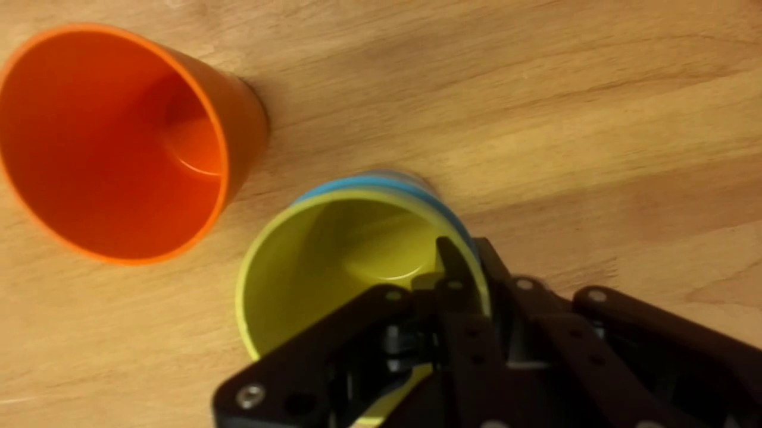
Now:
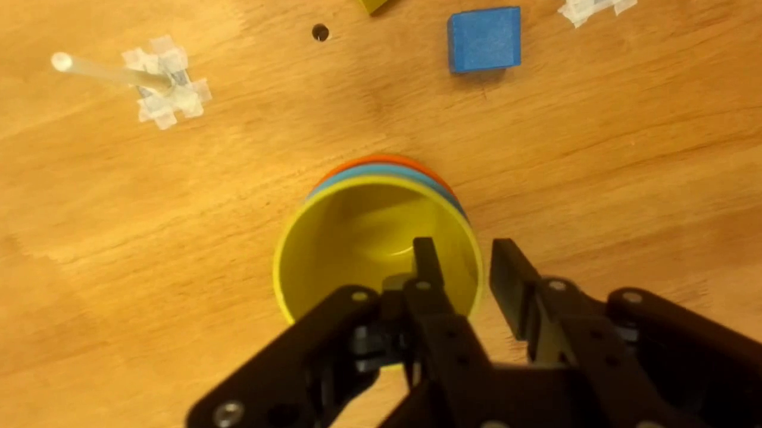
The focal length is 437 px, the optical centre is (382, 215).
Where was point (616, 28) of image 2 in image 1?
out of view
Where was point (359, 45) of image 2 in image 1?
out of view
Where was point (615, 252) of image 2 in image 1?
[504, 217]
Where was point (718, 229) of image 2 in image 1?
[631, 195]
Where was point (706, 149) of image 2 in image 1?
[618, 89]
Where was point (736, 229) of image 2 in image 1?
[653, 196]
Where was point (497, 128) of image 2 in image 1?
[354, 45]
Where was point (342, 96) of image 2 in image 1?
out of view
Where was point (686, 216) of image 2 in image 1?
[591, 175]
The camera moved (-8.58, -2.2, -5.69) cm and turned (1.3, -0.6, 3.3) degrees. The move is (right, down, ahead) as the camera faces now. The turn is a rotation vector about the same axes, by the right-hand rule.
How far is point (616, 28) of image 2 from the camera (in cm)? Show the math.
Same point in image 1: out of view, so can't triangulate
Depth by eye ≈ 24.9 cm
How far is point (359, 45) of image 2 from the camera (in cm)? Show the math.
Same point in image 1: out of view, so can't triangulate
Depth by eye ≈ 25.7 cm
